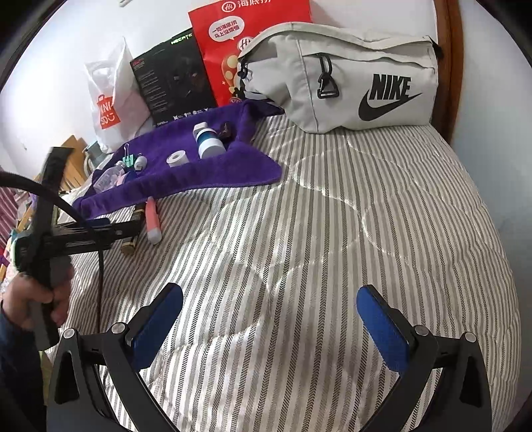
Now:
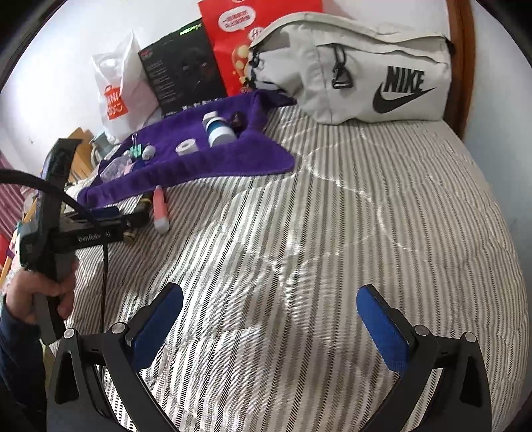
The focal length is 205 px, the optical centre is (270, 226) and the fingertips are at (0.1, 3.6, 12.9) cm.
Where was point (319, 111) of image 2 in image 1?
[305, 121]
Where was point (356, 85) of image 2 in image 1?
[342, 94]
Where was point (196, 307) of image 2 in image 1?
[188, 314]
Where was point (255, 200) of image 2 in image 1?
[243, 211]
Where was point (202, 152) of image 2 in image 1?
[193, 164]
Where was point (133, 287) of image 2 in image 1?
[128, 296]
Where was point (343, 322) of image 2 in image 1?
[328, 327]
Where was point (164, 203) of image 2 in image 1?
[156, 214]
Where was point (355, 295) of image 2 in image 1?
[339, 301]
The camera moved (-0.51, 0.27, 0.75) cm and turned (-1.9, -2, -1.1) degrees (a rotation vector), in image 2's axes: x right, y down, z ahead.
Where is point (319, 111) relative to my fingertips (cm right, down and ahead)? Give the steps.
In image 1: (305, 121)
Lens distortion: too large to triangulate
Estimated depth: about 25.8 cm
Right of the camera: about 7.1 cm
Down from the camera: about -16.7 cm
Offset = (right, down, depth) - fingertips = (7.1, -16.7, 25.8) - (0.1, 3.6, 12.9) = (7.0, -20.3, 12.9) cm
Between the fingers? no
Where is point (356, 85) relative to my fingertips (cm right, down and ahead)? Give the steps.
In image 1: (342, 94)
Lens distortion: too large to triangulate
Estimated depth: about 20.6 cm
Right of the camera: about 11.4 cm
Down from the camera: about -18.5 cm
Offset = (right, down, depth) - fingertips = (11.4, -18.5, 20.6) - (0.1, 3.6, 12.9) = (11.3, -22.1, 7.7) cm
Between the fingers? no
